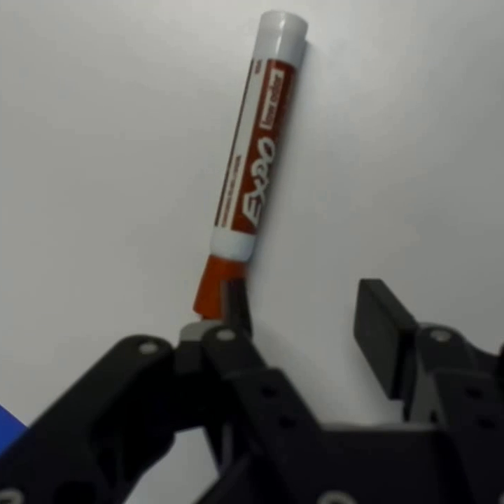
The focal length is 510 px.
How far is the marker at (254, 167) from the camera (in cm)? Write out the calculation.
Physical size ≈ 1.7 cm
Edge pixels: (228, 161), (272, 171)
Apparent size = √((272 - 228)² + (171 - 161)²) = 45 px
Depth = focal length · physical size / apparent size = 510 · 1.7 / 45 = 19.3 cm
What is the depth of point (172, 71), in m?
0.211
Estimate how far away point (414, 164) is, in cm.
19.3
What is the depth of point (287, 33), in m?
0.188
